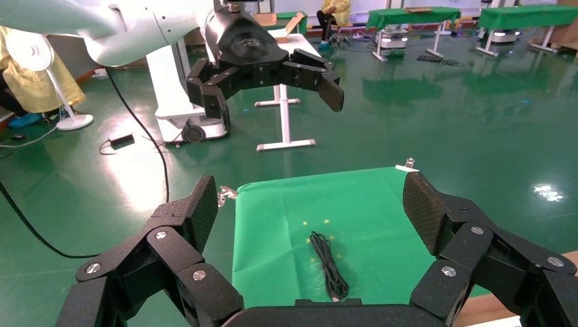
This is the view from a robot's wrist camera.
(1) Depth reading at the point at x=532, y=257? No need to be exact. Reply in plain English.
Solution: From the viewpoint of this photo, the point at x=532, y=257 is 9 centimetres away.
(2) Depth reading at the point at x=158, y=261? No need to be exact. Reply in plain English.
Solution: From the viewpoint of this photo, the point at x=158, y=261 is 10 centimetres away.
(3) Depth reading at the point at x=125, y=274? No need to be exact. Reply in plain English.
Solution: From the viewpoint of this photo, the point at x=125, y=274 is 9 centimetres away.
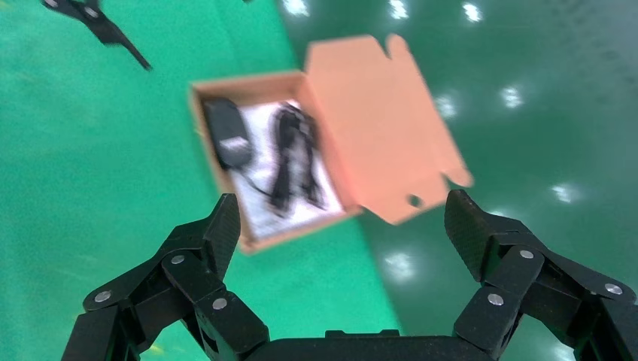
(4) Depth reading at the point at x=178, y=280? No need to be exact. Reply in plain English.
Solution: From the viewpoint of this photo, the point at x=178, y=280 is 9 centimetres away.
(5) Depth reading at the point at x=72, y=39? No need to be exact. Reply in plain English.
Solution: From the viewpoint of this photo, the point at x=72, y=39 is 47 centimetres away.
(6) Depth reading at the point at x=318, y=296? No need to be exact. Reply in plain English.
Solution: From the viewpoint of this photo, the point at x=318, y=296 is 50 centimetres away.
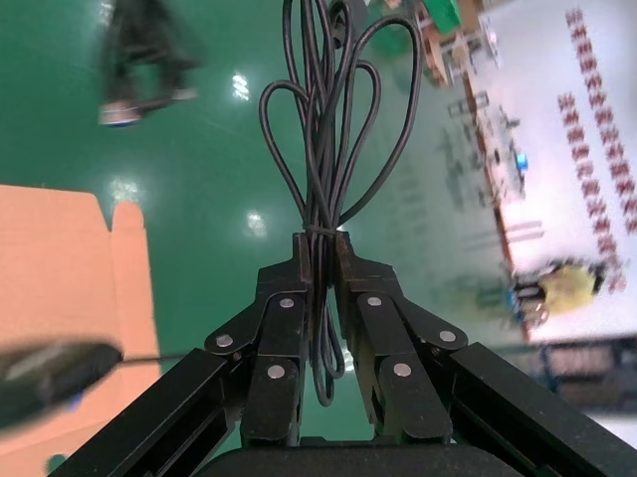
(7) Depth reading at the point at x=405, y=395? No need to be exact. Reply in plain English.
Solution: From the viewpoint of this photo, the point at x=405, y=395 is 8 centimetres away.
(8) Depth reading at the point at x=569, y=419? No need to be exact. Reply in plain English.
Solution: From the viewpoint of this photo, the point at x=569, y=419 is 8 centimetres away.
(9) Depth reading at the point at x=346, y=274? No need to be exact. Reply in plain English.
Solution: From the viewpoint of this photo, the point at x=346, y=274 is 13 centimetres away.
